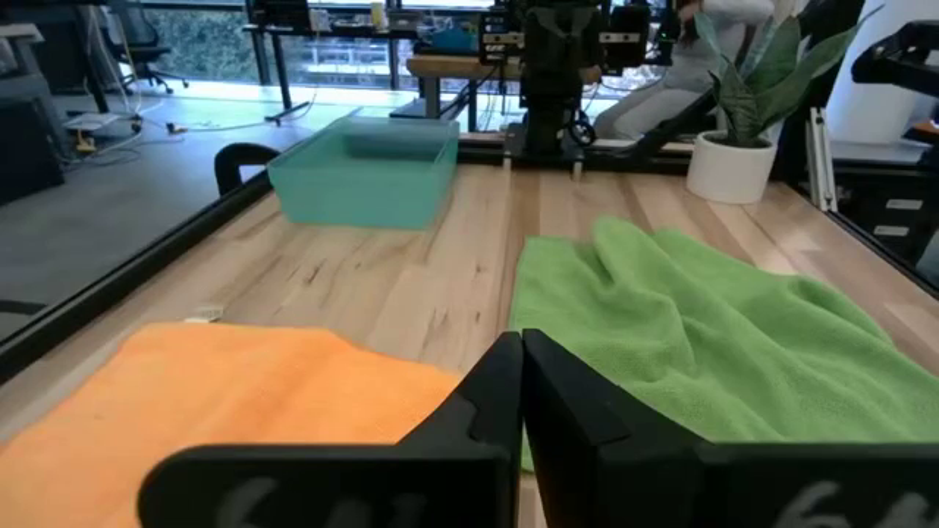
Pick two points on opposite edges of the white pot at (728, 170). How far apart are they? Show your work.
Physical span ≈ 9.8 cm
Opposite edges: (692, 161), (768, 178)
Span in pixels = √((768 - 692)² + (178 - 161)²) = 78 px
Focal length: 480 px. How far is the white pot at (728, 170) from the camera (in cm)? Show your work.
Depth = focal length × physical span / span in pixels = 480 × 9.8 / 78 = 60.3 cm
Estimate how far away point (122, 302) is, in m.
0.39
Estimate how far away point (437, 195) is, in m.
0.56
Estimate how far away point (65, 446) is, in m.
0.26
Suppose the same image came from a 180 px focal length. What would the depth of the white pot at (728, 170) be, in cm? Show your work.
Depth = focal length × physical span / span in pixels = 180 × 9.8 / 78 = 22.6 cm
